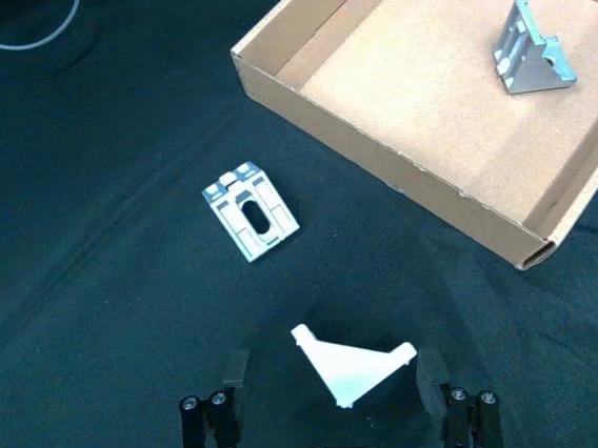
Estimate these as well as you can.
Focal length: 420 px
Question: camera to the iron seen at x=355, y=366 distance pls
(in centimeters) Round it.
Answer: 18 cm.

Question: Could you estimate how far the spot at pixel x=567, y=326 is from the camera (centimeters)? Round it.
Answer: 21 cm.

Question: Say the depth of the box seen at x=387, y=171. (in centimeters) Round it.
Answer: 23 cm.

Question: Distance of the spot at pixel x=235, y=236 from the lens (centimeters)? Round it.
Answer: 22 cm.

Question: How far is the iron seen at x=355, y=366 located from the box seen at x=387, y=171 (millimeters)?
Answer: 107 mm.

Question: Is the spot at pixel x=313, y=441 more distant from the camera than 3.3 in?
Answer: Yep.

